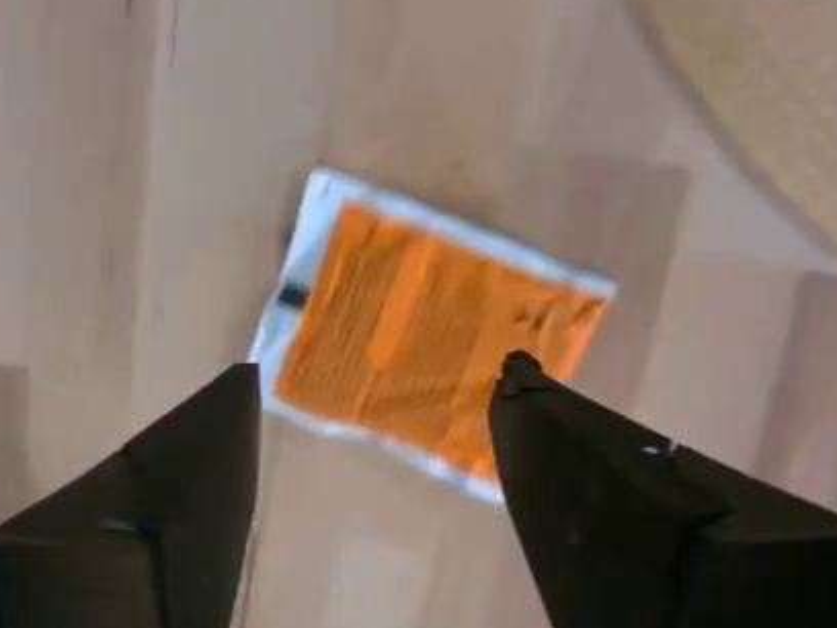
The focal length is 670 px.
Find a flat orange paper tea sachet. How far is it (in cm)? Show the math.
Pixel: (427, 345)
Endpoints: (379, 444), (468, 223)
Size in the image = sqrt((468 - 379)^2 + (444 - 223)^2) = 238 px
Physical size ≈ 6.1 cm
Distance from the camera = focal length * physical size / size in the image = 670 * 6.1 / 238 = 17.2 cm
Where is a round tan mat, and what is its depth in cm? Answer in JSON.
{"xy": [821, 85], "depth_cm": 14.8}
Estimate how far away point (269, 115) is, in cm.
16.7
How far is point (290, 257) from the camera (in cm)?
17.2
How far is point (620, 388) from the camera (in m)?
0.17
